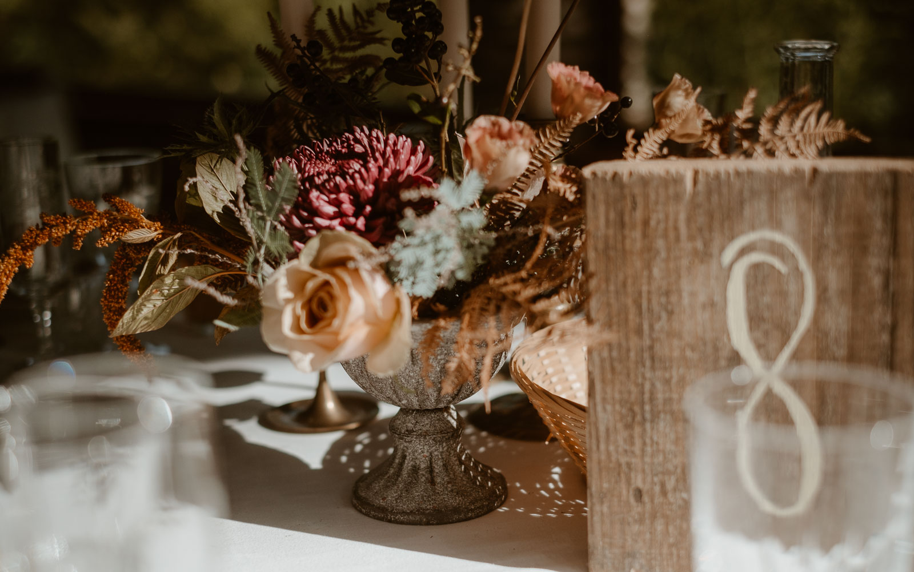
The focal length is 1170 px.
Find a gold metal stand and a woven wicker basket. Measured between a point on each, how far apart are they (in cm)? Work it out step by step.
Gold metal stand: pixel (322, 412), depth: about 90.9 cm
Woven wicker basket: pixel (557, 382), depth: about 84.3 cm
Offset across the image: about 17.9 cm
Depth offset = 90.9 - 84.3 = 6.6 cm
Total distance = sqrt(offset across the image^2 + depth offset^2) = sqrt(17.9^2 + 6.6^2) = 19.1 cm
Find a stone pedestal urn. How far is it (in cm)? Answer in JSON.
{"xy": [427, 441], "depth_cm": 76.7}
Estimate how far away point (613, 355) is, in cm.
66.0
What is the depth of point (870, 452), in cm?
56.1
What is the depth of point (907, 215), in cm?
62.1
